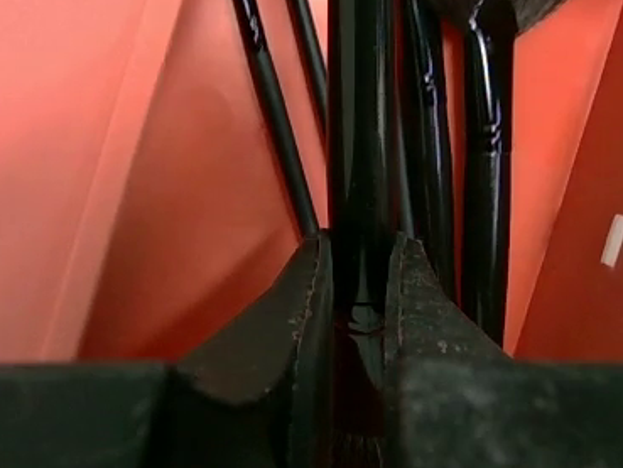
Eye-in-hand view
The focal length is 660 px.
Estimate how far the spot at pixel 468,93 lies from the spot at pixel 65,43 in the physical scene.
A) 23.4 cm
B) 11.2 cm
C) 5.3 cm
B
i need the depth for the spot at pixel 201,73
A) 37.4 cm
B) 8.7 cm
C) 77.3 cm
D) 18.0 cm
D
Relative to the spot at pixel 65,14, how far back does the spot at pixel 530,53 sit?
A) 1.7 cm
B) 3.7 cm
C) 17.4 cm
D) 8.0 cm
D
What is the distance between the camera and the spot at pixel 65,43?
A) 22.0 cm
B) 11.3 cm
B
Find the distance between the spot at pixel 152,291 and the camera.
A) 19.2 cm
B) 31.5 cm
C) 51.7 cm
A
